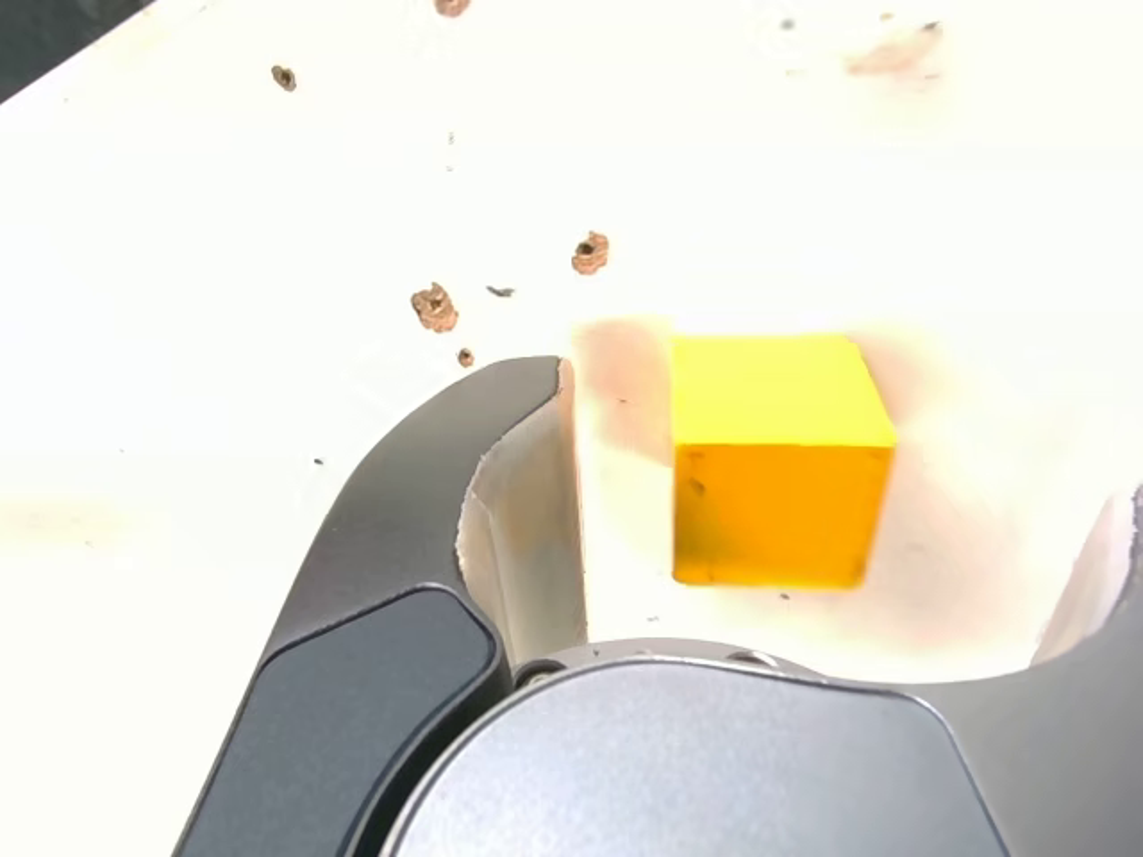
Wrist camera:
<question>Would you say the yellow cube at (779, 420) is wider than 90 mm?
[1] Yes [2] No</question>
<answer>2</answer>
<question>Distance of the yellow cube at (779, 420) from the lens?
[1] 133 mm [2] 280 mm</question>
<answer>1</answer>
